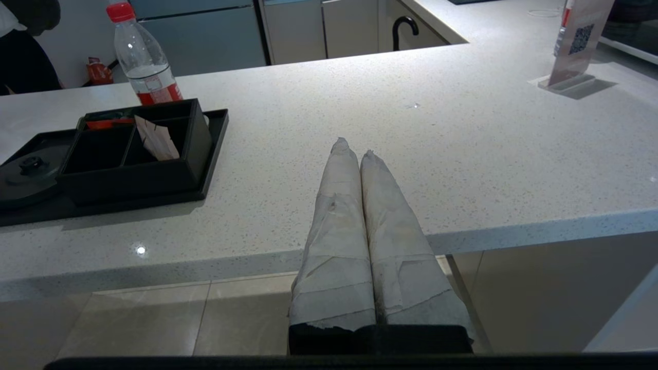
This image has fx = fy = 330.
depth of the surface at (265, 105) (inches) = 24.1
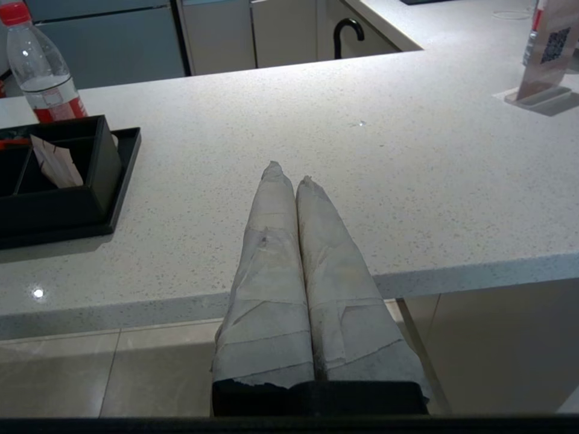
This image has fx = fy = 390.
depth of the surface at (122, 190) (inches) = 18.1
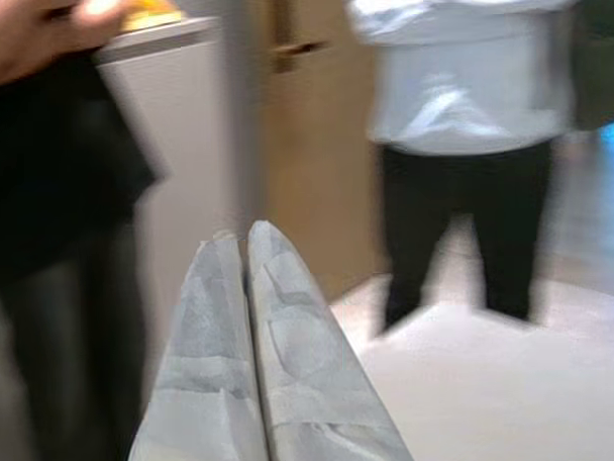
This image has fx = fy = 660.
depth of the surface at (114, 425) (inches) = 56.4
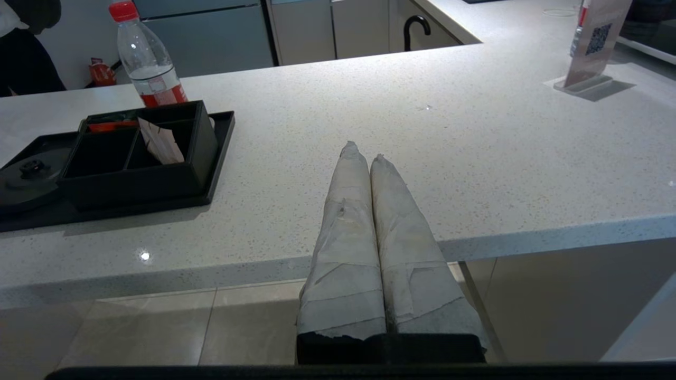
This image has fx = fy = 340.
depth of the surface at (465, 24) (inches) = 34.2
